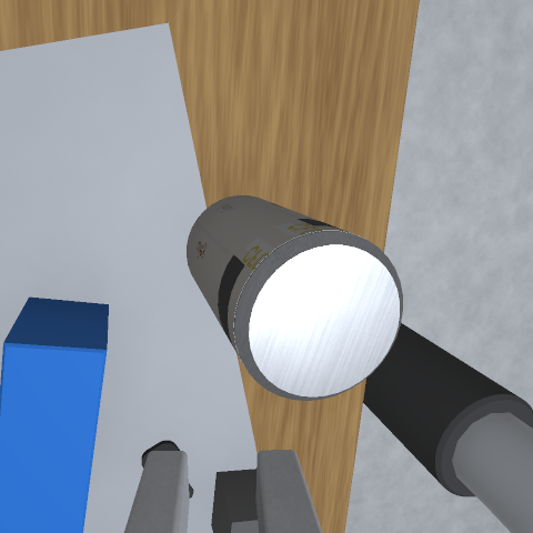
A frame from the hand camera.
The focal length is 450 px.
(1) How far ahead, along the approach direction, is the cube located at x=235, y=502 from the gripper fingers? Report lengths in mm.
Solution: 146 mm.
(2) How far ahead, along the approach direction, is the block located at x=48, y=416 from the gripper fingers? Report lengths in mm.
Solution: 98 mm.
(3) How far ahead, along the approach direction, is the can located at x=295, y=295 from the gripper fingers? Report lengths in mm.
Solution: 69 mm.
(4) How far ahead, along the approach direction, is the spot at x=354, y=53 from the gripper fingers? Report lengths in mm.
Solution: 214 mm.
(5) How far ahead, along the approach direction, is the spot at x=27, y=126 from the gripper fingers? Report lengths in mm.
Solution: 170 mm.
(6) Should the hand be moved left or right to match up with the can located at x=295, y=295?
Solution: Right.
